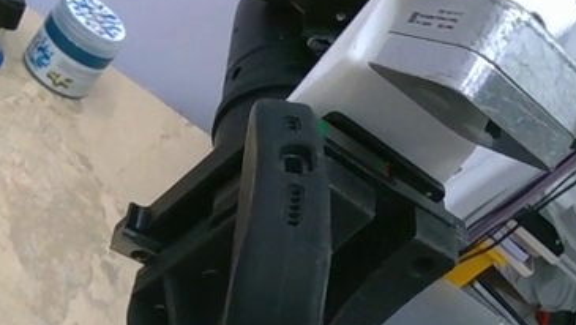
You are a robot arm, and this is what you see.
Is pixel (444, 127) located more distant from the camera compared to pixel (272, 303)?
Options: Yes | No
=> Yes
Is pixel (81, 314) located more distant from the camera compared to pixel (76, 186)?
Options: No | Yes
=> No
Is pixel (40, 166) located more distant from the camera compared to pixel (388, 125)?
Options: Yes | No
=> Yes
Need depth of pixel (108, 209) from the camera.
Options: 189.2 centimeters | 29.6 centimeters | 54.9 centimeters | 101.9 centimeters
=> 54.9 centimeters
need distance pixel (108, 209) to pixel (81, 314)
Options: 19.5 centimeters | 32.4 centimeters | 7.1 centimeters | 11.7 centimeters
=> 11.7 centimeters
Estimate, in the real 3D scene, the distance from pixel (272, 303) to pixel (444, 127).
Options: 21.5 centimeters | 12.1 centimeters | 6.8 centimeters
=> 12.1 centimeters
